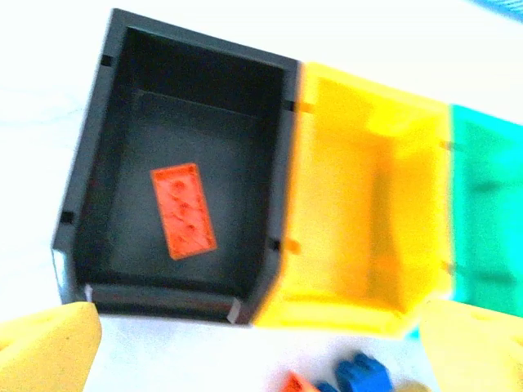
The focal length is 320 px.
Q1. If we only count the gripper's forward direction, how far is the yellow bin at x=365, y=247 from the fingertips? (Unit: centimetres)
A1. 17.0

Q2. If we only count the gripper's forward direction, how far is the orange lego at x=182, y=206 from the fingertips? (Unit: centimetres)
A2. 14.0

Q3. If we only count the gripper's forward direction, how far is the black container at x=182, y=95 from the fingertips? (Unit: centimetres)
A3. 20.5

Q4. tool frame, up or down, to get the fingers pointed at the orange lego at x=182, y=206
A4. down

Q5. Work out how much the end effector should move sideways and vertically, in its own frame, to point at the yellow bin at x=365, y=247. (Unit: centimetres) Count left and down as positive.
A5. -9.7, 9.4

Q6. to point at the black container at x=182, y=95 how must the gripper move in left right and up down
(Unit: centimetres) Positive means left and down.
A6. 6.1, -3.2

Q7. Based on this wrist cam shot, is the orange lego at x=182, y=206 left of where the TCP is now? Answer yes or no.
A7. yes

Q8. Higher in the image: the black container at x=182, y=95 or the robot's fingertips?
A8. the black container at x=182, y=95

